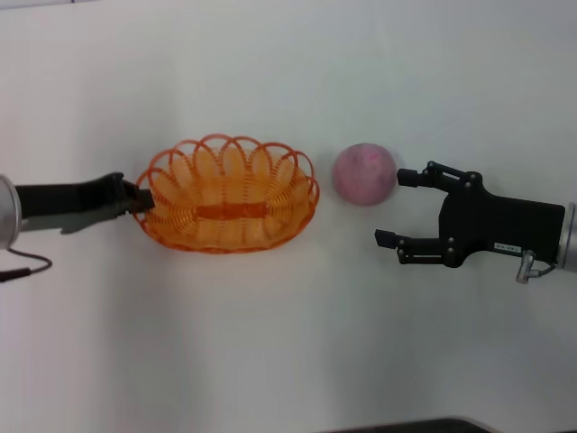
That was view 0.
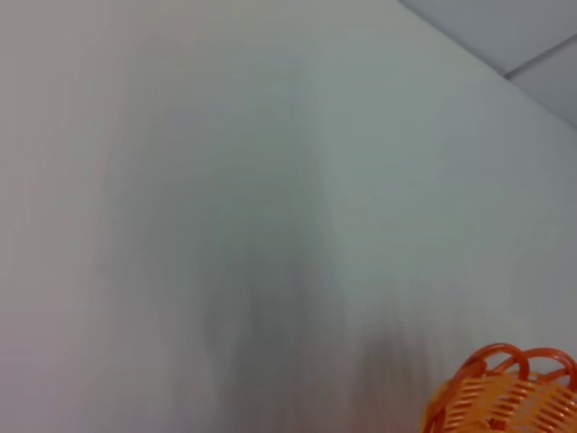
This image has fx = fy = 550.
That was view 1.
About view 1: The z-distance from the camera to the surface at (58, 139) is 18 cm.
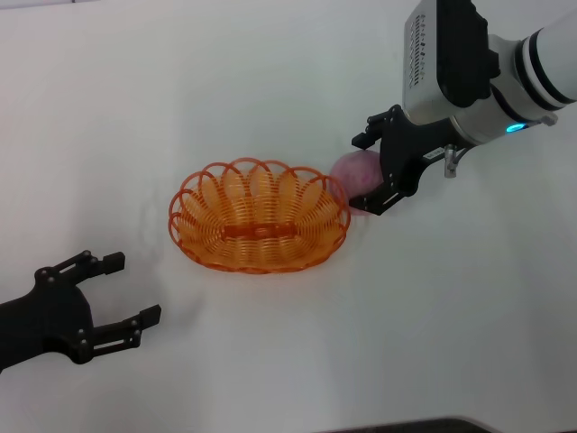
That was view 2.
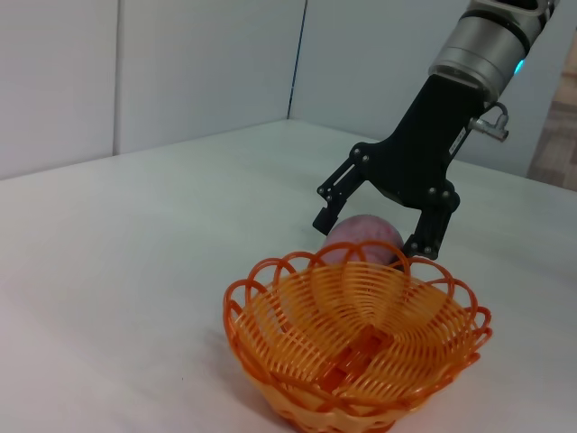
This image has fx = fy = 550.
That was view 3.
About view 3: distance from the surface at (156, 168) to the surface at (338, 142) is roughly 31 cm
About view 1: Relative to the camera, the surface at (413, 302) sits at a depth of 27 cm.
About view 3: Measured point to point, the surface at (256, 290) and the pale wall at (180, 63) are 36 cm apart.
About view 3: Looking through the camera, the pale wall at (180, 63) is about 58 cm away.
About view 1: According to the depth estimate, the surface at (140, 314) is 18 cm from the camera.
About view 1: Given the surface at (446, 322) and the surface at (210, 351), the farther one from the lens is the surface at (446, 322).
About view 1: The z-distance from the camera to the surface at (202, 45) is 24 cm.
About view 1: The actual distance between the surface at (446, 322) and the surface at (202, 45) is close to 18 cm.
